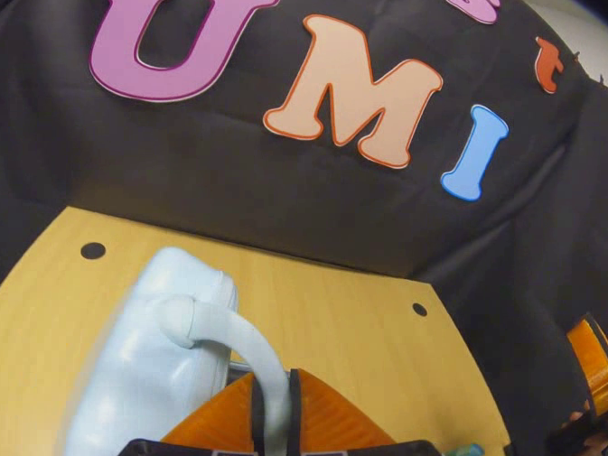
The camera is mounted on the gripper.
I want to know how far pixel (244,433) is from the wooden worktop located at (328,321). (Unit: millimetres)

528 millimetres

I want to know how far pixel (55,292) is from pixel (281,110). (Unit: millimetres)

553 millimetres

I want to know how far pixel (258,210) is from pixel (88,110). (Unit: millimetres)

449 millimetres

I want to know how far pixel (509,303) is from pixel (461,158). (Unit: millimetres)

582 millimetres

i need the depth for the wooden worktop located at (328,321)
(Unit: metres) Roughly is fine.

0.58 metres

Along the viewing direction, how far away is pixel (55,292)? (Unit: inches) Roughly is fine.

14 inches

